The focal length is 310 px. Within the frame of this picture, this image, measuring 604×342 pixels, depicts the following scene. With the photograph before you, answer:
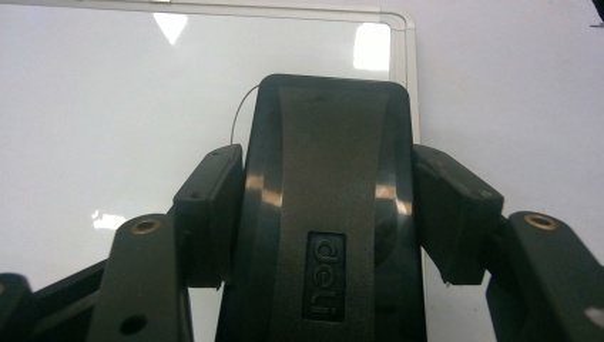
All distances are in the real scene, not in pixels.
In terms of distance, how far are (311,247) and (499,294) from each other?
0.139 ft

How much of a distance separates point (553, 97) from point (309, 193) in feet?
0.673

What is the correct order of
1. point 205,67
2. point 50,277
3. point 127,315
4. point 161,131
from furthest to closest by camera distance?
point 205,67 > point 161,131 > point 50,277 > point 127,315

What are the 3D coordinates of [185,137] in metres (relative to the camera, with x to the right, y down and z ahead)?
(-0.070, -0.020, 0.187)

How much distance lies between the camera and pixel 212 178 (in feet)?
0.253

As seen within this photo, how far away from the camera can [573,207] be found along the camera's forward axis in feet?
0.529

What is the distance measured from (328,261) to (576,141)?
19.2cm

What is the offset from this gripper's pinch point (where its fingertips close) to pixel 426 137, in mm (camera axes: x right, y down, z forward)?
(67, -27, 74)

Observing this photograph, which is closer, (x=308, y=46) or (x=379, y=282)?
(x=379, y=282)

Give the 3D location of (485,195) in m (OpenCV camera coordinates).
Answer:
(0.040, 0.006, 0.068)

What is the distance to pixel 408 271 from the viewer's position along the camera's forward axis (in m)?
0.075

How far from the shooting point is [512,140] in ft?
0.602

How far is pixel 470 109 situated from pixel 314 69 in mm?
104

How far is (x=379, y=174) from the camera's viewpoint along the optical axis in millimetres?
85

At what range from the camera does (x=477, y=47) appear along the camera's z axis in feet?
0.735

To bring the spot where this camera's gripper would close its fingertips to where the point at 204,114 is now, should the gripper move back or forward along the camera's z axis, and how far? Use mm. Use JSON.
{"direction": "forward", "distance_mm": 82}

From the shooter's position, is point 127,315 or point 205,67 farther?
point 205,67

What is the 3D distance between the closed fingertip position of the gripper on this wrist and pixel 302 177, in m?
0.030

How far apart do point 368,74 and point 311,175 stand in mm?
141

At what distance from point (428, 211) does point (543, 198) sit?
0.412ft

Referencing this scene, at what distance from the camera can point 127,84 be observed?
8.24 inches

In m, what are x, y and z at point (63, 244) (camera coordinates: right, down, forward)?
(-0.124, 0.038, 0.160)

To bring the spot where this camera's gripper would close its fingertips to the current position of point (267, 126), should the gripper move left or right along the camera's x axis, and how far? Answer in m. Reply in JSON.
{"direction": "left", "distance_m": 0.019}

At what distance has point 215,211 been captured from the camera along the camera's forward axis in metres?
0.070

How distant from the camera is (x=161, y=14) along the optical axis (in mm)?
242

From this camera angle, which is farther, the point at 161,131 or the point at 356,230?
the point at 161,131

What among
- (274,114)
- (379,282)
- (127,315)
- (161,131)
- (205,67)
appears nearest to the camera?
(127,315)
